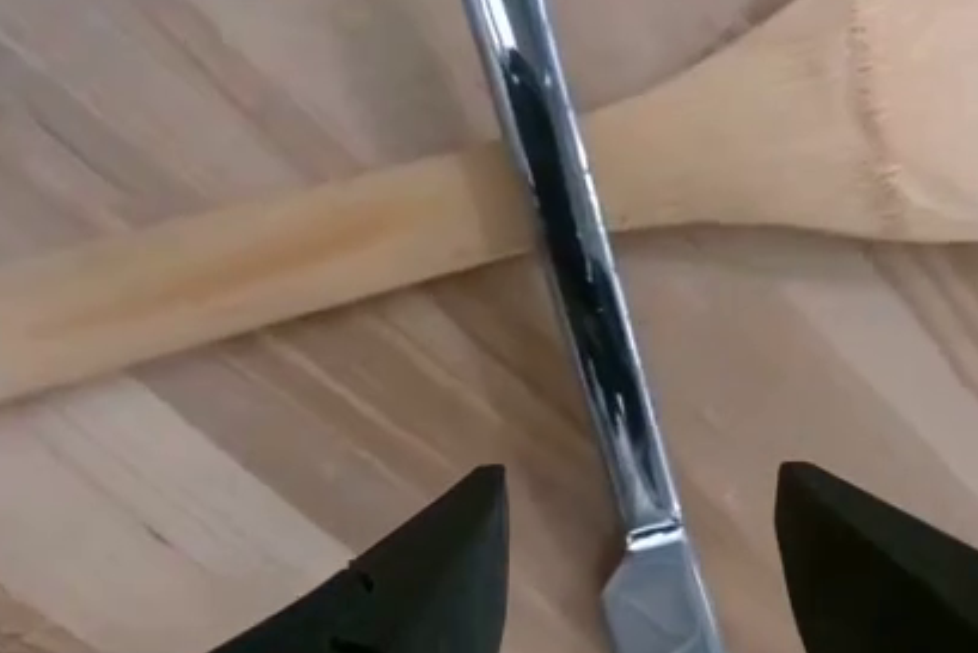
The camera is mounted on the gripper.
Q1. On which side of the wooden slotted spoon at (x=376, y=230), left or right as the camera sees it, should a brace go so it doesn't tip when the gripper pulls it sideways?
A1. Right.

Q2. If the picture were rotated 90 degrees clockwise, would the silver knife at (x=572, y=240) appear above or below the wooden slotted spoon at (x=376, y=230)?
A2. Below.

